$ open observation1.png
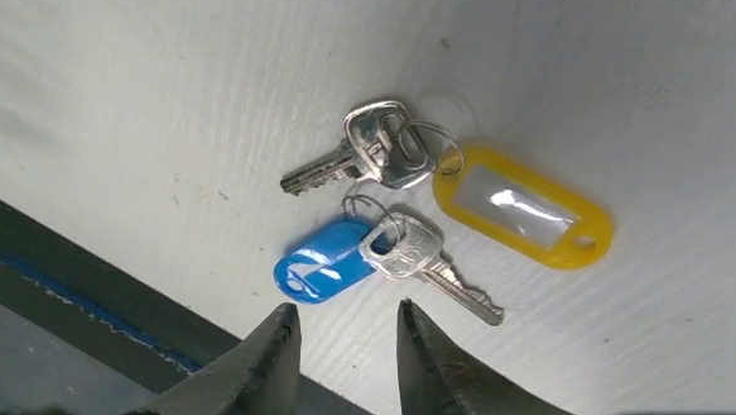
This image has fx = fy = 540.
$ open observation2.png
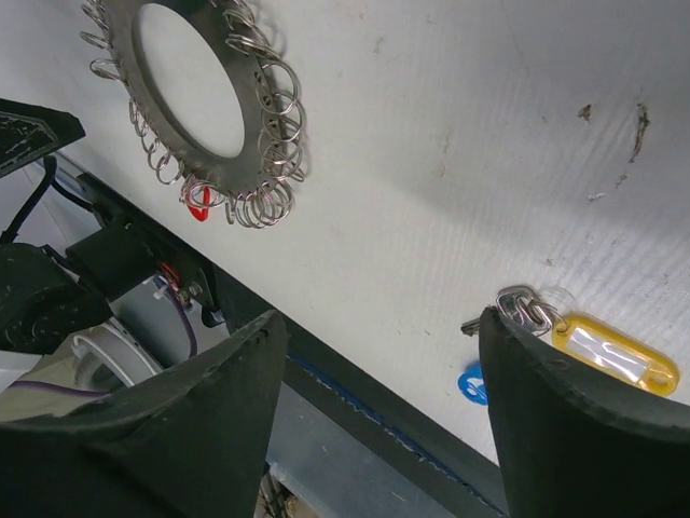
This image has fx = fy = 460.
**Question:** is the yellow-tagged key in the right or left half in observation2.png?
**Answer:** Right.

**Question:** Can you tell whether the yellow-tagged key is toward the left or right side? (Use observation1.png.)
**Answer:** Right.

